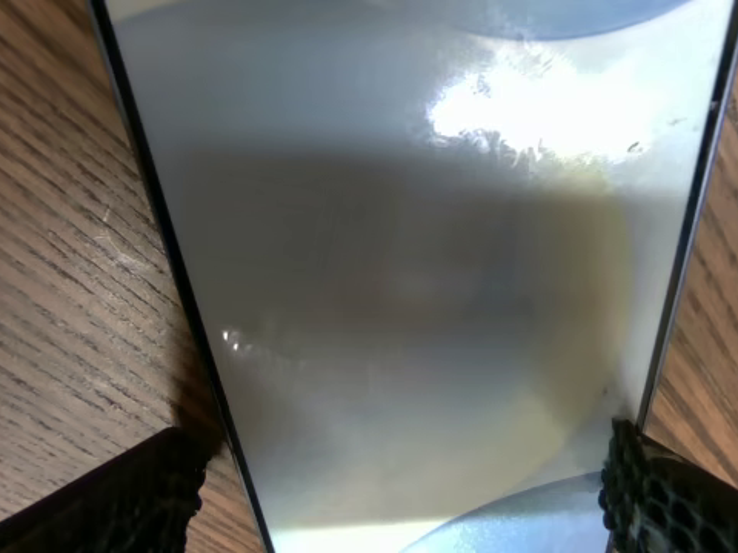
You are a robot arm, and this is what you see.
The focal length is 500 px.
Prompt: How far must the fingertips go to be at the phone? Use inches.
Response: 2.2 inches

